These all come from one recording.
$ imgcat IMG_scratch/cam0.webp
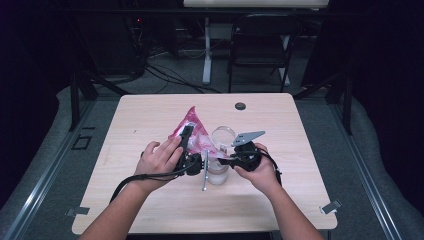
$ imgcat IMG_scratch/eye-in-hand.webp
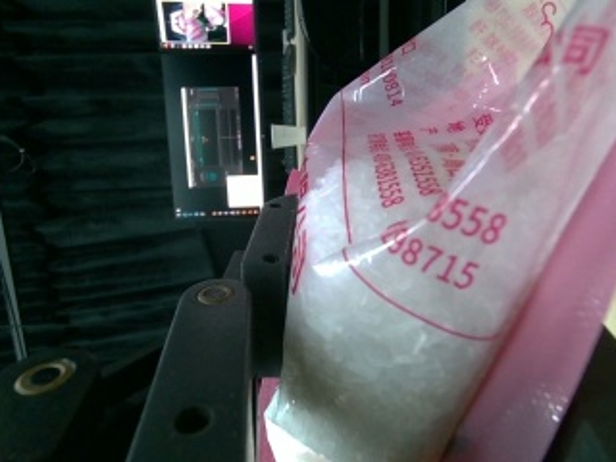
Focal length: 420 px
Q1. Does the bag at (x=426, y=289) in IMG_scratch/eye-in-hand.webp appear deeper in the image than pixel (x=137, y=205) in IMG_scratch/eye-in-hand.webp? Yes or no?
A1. No

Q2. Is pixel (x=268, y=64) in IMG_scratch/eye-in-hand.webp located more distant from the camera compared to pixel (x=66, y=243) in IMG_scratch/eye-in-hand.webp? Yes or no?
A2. No

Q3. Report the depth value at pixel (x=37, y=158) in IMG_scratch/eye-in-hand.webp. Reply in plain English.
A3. About 2.3 m.

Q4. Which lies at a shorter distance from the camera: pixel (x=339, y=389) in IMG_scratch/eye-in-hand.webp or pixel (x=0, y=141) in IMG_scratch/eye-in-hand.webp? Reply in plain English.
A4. It looks like pixel (x=339, y=389) in IMG_scratch/eye-in-hand.webp is nearer.

